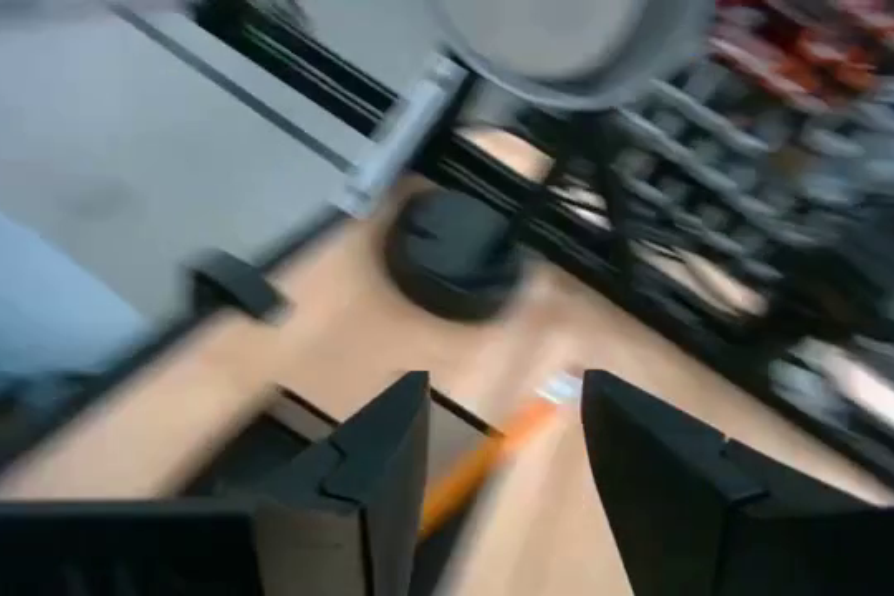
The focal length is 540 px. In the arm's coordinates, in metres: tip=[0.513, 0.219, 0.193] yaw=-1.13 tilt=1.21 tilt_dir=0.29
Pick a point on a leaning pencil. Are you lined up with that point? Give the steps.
Leaning pencil: at (492, 456)
Going straight down, the gripper lands: below the image
Error right in the image ≈ 0.047 m
Error up in the image ≈ 0.048 m
Image right, in the arm's axes = (cos(yaw), sin(yaw)) = (cos(-1.13), sin(-1.13)) = (0.427, -0.904)
Image up, in the arm's axes = (-sin(yaw), cos(yaw)) = (0.904, 0.427)
Move = error right · image right + error up · image up = 0.047 · (0.427, -0.904) + 0.048 · (0.904, 0.427) = (0.063, -0.022) m
Target = tip + move = (0.513, 0.219) + (0.063, -0.022) = (0.576, 0.197) m
Length of the move = √(0.063² + (-0.022)²) = 0.067 m
Lined up (within 0.02 m)? 0.067 ≥ 0.02, so no
